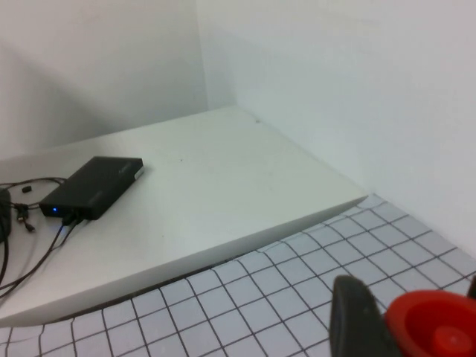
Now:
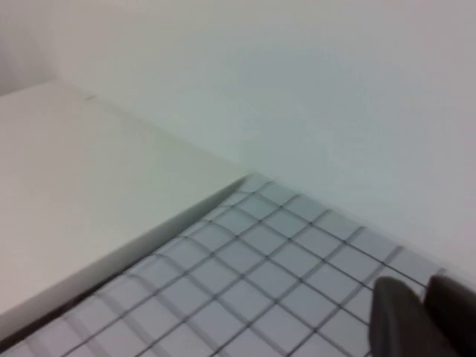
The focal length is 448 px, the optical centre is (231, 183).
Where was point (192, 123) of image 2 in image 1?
[327, 148]
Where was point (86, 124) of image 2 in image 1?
[246, 142]
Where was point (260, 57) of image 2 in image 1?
[384, 98]
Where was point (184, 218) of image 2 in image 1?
[307, 220]
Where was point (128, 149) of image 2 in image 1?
[273, 164]
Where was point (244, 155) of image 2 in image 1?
[366, 177]
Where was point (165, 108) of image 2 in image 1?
[308, 134]
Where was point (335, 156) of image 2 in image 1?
[439, 184]
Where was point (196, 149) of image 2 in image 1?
[328, 169]
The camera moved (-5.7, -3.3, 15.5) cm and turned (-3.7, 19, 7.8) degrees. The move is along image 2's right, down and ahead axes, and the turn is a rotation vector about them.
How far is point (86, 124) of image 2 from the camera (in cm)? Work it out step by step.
Same point in image 1: (246, 142)
Lens distortion: small
Corrected for the turn = (246, 142) rotated by (3.7, -19, -7.8) degrees = (85, 119)
Disparity in y = 119 - 124 = -5 px, too small to triangulate
Depth ~ 79.7 cm
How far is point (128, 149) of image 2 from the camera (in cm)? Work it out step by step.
Same point in image 1: (273, 164)
Lens distortion: small
Corrected for the turn = (273, 164) rotated by (3.7, -19, -7.8) degrees = (117, 139)
Disparity in x = 117 - 128 = -11 px
Pixels from centre = 117 - 231 = -114 px
Depth = (focal length * move right - pixels from centre * move ahead) / disparity = (448 * (-5.7) - (-114) * 15.5) / (-11) = (-2553.6 - (-1767)) / (-11) = -786.6 / (-11) = 71.5 cm
